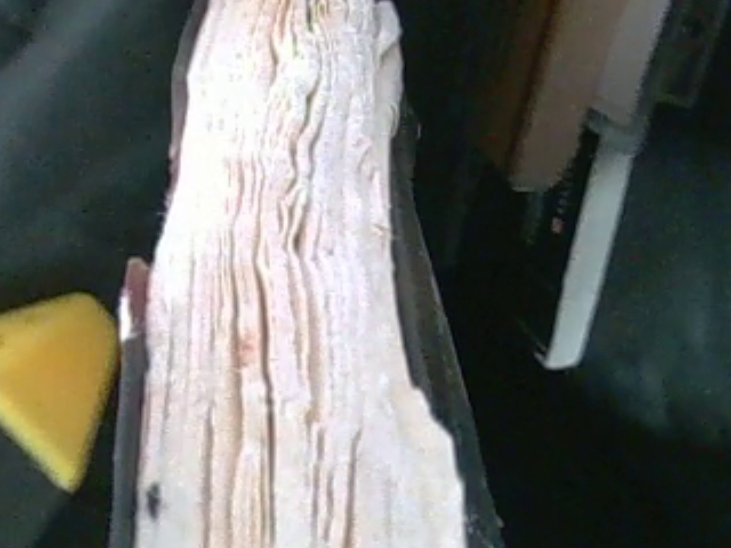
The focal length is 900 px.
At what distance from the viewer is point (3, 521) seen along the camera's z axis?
18.2 centimetres

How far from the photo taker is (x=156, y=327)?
0.07m

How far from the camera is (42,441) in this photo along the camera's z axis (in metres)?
0.18

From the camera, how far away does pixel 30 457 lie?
0.586ft

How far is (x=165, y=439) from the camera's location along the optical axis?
6.3 centimetres
